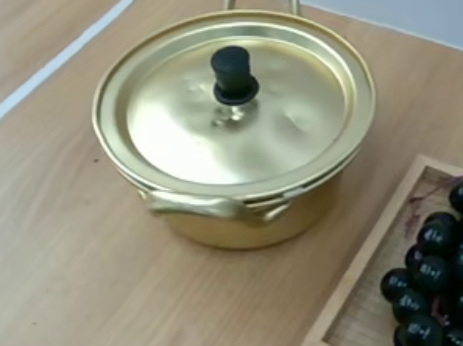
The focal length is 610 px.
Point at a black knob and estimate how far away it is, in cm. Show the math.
Position in the image: (236, 88)
Edges: (223, 47), (241, 104)
Size in the image = √((241 − 223)² + (104 − 47)²) = 60 px
Real size ≈ 3.3 cm
Distance = focal length × real size ÷ size in the image = 610 × 3.3 ÷ 60 = 33.5 cm
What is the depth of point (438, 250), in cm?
32.2
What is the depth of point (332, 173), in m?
0.33
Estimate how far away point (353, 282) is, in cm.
34.4
